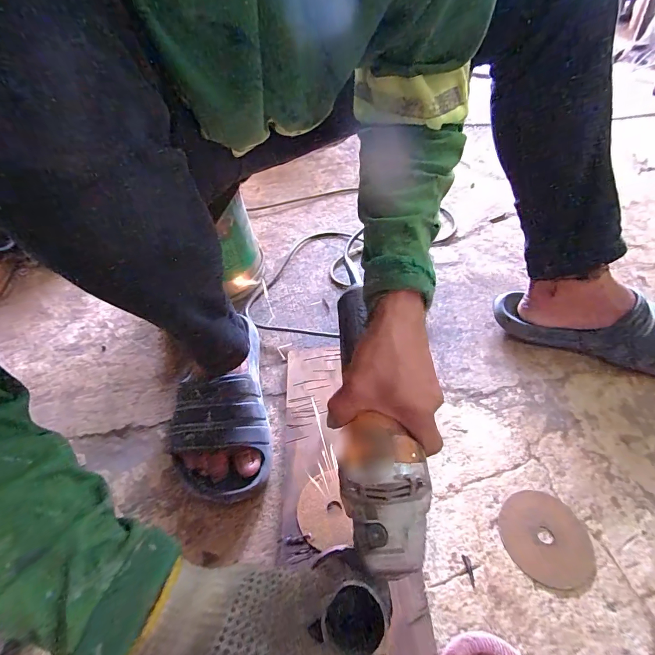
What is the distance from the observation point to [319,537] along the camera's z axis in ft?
1.171

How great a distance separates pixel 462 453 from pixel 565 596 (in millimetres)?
152

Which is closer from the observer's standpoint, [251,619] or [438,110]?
[251,619]

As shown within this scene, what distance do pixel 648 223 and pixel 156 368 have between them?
3.196 feet

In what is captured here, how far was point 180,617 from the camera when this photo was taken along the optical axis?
19.8 cm

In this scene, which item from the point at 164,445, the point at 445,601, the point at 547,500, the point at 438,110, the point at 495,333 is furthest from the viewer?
the point at 495,333

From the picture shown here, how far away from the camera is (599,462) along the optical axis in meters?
0.411

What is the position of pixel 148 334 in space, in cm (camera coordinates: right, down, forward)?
(-30.2, 1.2, 59.0)

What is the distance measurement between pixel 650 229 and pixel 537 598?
2.417 ft

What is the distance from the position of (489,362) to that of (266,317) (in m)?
0.358

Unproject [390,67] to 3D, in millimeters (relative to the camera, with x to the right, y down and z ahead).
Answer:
(49, -201, 271)

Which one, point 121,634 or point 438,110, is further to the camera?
point 438,110

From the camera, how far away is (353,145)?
41.16 inches

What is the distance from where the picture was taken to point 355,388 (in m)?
0.294

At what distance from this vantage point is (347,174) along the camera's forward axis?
3.081 ft

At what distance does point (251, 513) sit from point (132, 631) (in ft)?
0.713

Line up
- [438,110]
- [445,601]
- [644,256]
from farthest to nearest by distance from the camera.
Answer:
[644,256] → [445,601] → [438,110]

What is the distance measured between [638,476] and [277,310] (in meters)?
0.527

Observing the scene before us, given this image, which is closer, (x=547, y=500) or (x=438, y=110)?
(x=438, y=110)

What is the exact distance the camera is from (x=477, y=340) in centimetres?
54.2

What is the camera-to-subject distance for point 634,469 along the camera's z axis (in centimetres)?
40.4

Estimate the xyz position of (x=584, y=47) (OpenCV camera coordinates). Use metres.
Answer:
(0.254, -0.277, 0.345)

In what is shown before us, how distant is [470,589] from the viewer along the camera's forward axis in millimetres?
336
